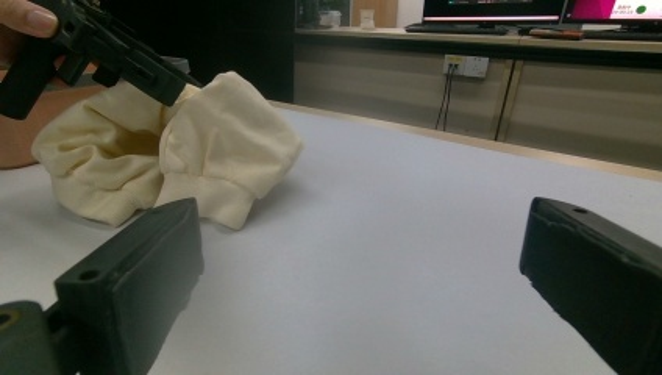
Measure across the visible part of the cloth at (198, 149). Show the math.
Physical size ≈ 20.9 cm
Endpoints: (33, 145), (298, 152)
Apparent size = sqrt((298 - 33)^2 + (152 - 145)^2) = 265 px
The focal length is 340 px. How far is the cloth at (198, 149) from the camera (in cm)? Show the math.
Depth = focal length * physical size / apparent size = 340 * 20.9 / 265 = 26.8 cm
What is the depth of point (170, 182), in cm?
26.5
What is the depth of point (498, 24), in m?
1.57
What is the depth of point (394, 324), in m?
0.19
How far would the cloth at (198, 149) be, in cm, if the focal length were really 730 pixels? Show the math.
Depth = focal length * physical size / apparent size = 730 * 20.9 / 265 = 57.6 cm
